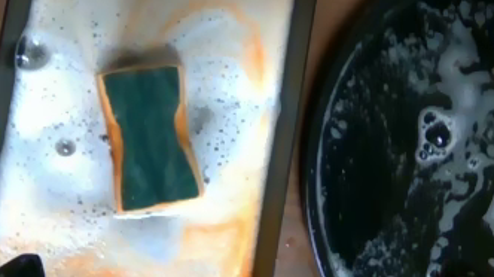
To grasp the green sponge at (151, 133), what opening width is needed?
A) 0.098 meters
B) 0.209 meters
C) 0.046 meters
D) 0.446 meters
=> C
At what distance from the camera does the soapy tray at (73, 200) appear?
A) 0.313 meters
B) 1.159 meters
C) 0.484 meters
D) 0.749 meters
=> A
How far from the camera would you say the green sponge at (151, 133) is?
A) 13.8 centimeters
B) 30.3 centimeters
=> B
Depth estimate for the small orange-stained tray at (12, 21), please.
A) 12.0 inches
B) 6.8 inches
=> A
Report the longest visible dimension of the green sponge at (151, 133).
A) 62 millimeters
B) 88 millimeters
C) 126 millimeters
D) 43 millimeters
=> B
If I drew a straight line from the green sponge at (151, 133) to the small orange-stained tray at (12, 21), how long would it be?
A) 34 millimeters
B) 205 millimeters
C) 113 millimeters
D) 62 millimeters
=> C
